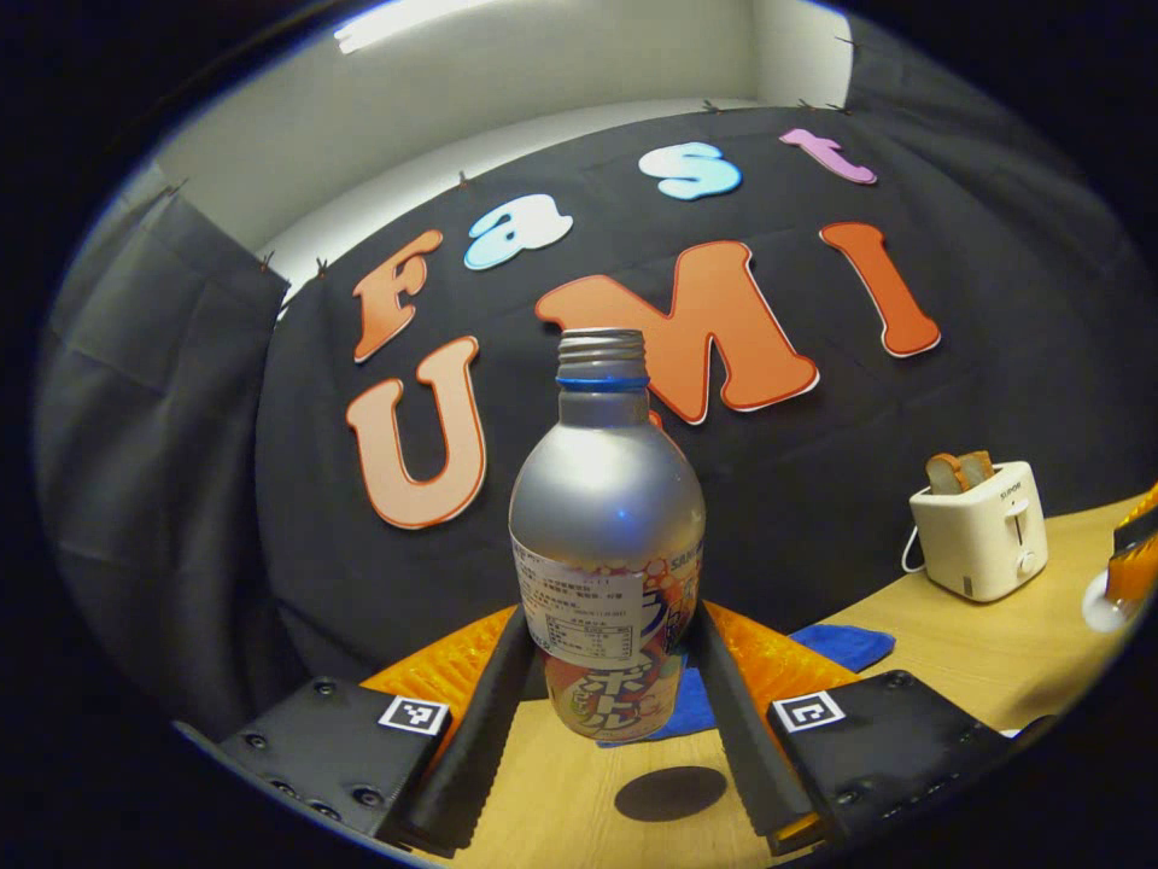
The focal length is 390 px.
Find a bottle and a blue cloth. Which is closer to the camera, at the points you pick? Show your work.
Bottle: at (606, 517), depth ≈ 9.6 cm
Blue cloth: at (852, 647), depth ≈ 31.4 cm
Depths: 9.6 < 31.4
Closer to the camera: bottle
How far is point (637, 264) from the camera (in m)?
0.602
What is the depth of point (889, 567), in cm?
45.2
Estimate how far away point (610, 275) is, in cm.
60.7
